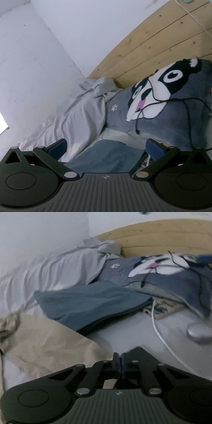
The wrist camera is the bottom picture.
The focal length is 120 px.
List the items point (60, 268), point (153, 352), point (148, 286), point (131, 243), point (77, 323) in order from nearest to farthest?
point (153, 352) < point (77, 323) < point (148, 286) < point (60, 268) < point (131, 243)

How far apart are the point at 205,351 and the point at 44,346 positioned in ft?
0.986

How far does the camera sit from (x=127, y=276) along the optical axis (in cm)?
51.9

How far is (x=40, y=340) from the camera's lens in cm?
22.9

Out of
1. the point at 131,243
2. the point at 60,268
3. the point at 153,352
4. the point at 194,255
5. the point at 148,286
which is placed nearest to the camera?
the point at 153,352

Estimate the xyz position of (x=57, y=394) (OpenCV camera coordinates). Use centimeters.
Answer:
(-2.8, 4.0, 5.2)

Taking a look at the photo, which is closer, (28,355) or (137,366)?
(137,366)

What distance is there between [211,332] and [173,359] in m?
0.111

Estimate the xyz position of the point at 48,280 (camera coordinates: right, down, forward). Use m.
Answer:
(-0.355, -0.232, 0.662)

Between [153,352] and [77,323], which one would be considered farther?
[77,323]

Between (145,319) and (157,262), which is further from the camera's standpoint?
(157,262)

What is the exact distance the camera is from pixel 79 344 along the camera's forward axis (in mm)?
192

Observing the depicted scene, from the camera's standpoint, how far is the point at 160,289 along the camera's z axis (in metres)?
0.336

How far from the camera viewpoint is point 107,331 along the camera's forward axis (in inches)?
9.92

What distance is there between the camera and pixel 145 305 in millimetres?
320

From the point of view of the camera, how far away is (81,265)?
69.6 centimetres

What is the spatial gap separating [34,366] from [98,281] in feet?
2.023

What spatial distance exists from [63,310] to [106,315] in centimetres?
9.6

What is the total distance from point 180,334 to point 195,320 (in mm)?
89

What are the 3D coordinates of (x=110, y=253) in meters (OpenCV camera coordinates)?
(0.019, -0.446, 0.760)

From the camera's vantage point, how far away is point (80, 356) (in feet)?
0.593

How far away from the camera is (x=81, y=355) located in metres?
0.182

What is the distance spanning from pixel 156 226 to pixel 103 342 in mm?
779
